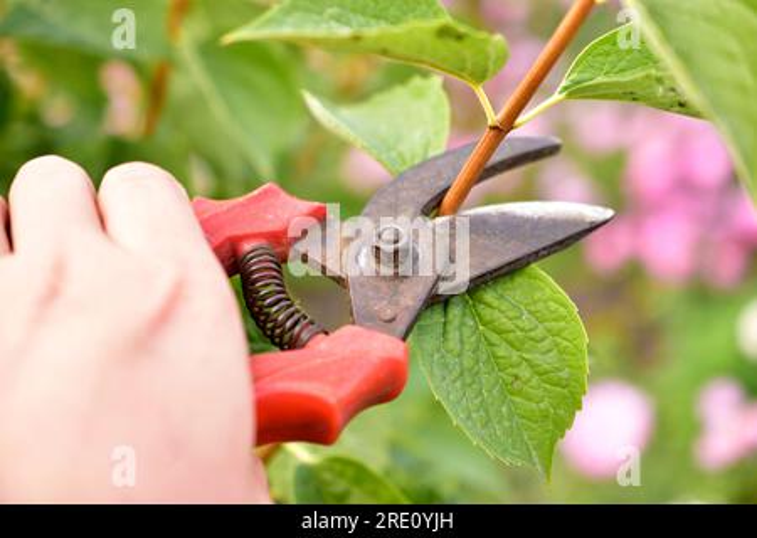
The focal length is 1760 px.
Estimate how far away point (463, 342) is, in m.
0.521
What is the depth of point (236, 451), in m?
0.428
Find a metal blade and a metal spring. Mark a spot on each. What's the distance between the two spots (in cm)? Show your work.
Metal blade: at (471, 263), depth ≈ 51.3 cm
Metal spring: at (273, 301), depth ≈ 48.7 cm
Difference across the image ≈ 5.7 cm
Depth difference = 51.3 − 48.7 = 2.6 cm
Distance = √(difference across the image² + depth difference²) = √(5.7² + 2.6²) = 6.3 cm
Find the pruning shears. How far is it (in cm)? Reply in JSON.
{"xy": [372, 278], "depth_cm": 50.5}
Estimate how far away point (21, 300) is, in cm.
43.2
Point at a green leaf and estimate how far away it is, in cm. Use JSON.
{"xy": [507, 365], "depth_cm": 52.2}
